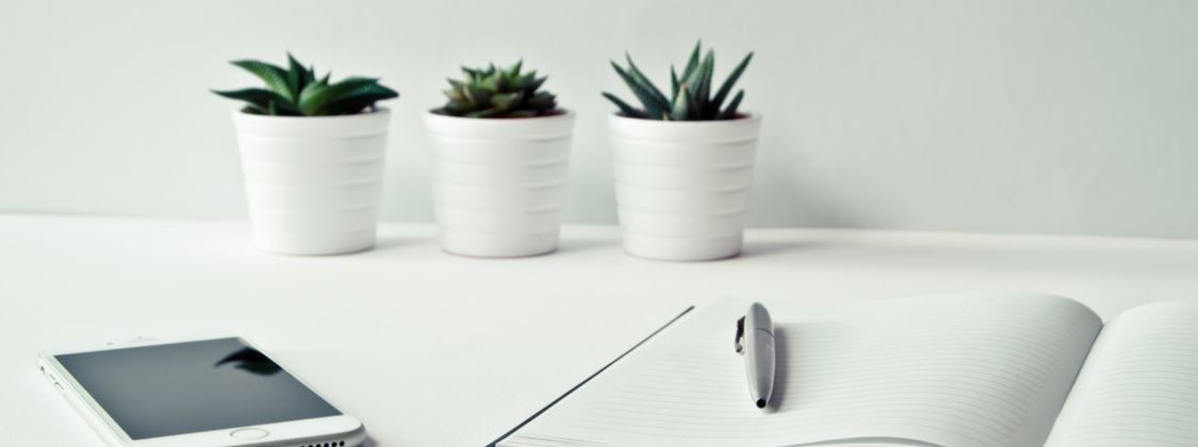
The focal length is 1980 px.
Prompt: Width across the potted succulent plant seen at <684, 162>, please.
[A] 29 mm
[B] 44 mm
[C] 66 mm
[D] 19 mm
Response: C

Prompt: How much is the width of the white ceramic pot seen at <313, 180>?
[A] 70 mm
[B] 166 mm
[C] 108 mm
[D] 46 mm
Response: A

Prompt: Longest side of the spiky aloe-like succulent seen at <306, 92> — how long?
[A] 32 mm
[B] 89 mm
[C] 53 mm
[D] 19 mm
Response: B

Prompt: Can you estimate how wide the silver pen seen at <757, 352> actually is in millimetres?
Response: 14 mm

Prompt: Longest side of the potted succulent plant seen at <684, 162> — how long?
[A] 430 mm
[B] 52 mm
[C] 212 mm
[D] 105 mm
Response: D

